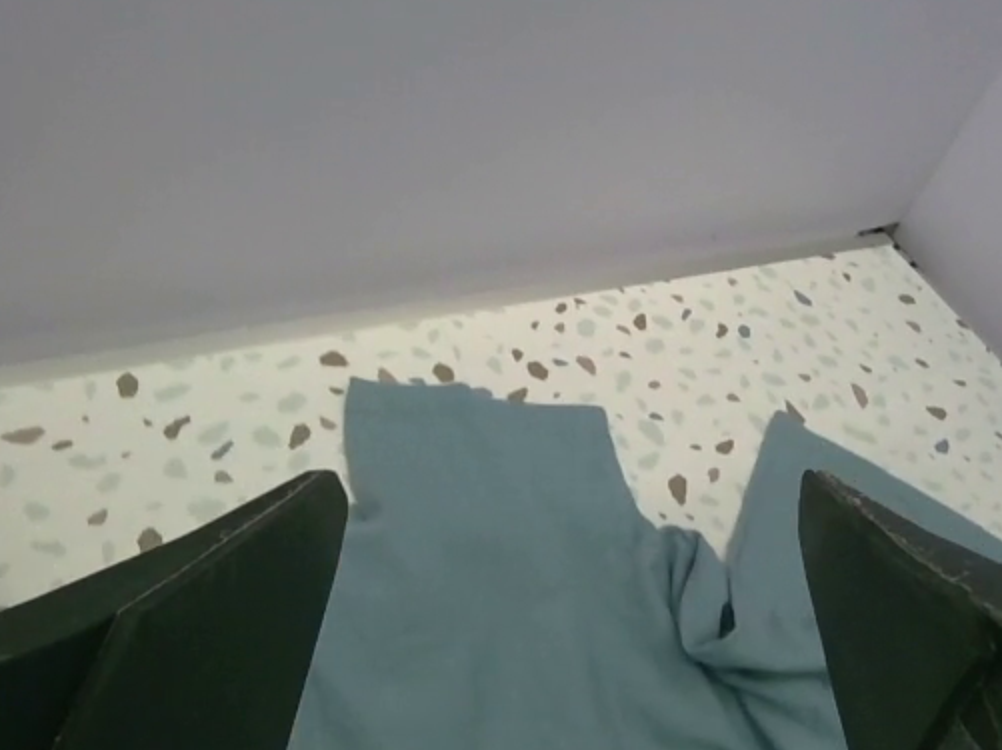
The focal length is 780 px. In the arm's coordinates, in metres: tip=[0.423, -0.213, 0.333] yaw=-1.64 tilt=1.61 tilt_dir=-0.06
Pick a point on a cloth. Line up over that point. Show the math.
Cloth: pixel (543, 663)
Where the gripper would land: below the image
Offset right in the image ≈ 0.041 m
Offset up in the image ≈ 0.101 m
Image right, in the arm's axes = (cos(yaw), sin(yaw)) = (cos(-1.64), sin(-1.64)) = (-0.069, -0.998)
Image up, in the arm's axes = (-sin(yaw), cos(yaw)) = (0.998, -0.069)
Move = offset right × image right + offset up × image up = 0.041 × (-0.069, -0.998) + 0.101 × (0.998, -0.069) = (0.098, -0.048) m
Goal = tip + move = (0.423, -0.213) + (0.098, -0.048) = (0.521, -0.261) m
Length of the move = √(0.098² + (-0.048)²) = 0.109 m
Lined up already (within 0.02 m)? 0.109 ≥ 0.02, so no
